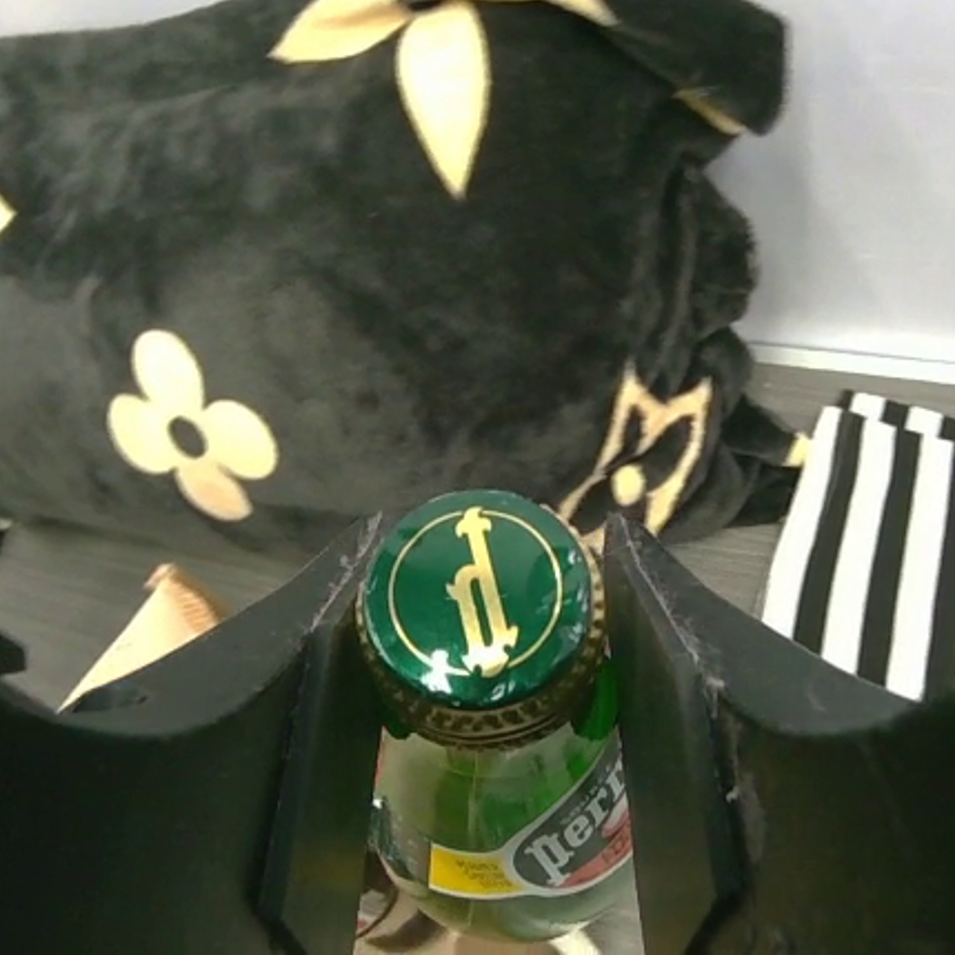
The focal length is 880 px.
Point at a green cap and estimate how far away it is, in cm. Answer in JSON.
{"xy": [483, 598], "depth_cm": 10.5}
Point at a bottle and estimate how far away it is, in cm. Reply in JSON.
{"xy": [503, 831], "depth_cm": 11.3}
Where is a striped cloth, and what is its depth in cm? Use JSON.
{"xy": [951, 545], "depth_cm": 53.7}
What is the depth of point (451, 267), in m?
0.404
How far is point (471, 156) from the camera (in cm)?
38.5
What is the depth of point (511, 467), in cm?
46.4
